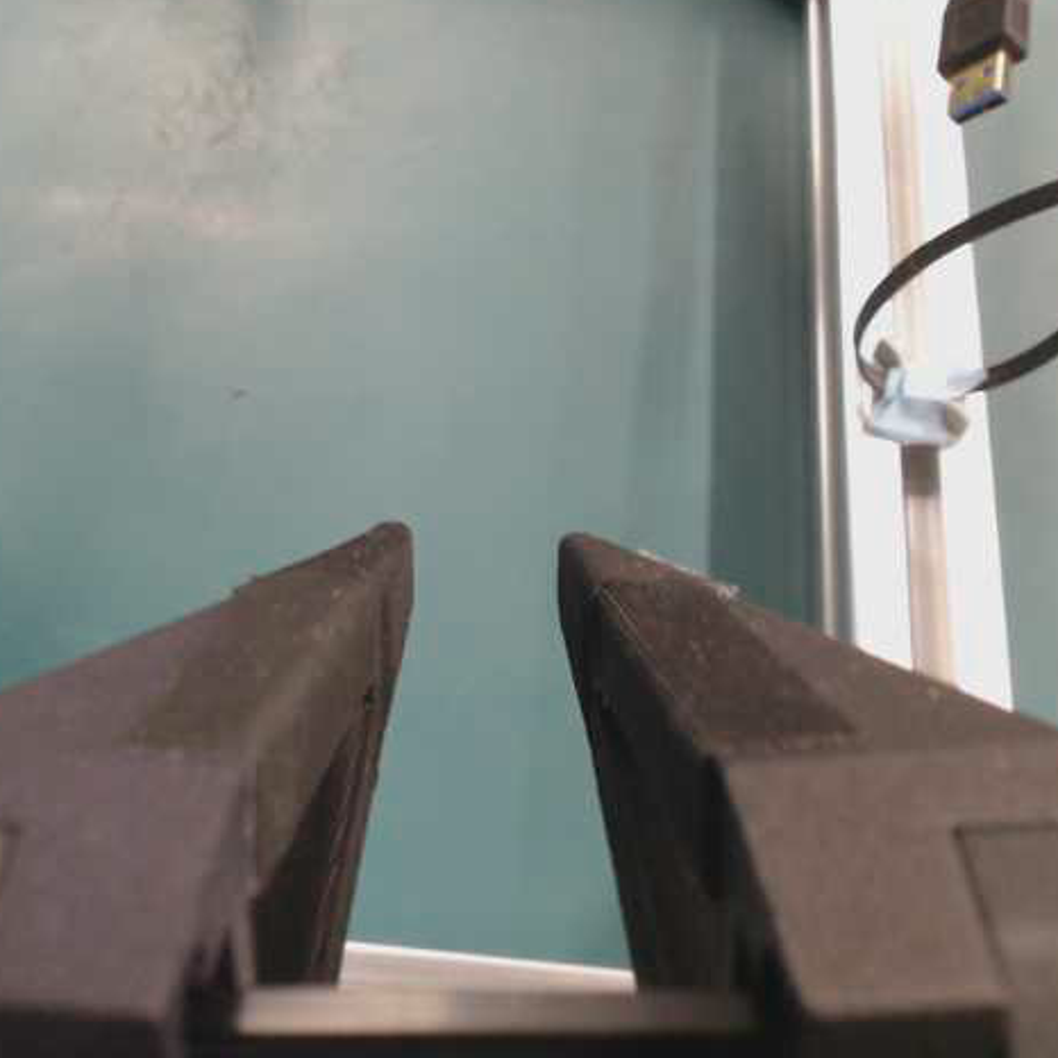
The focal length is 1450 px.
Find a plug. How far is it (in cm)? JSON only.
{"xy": [979, 23], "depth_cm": 25.9}
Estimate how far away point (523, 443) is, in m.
0.32
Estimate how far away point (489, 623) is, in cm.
30.2
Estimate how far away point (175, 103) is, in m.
0.37
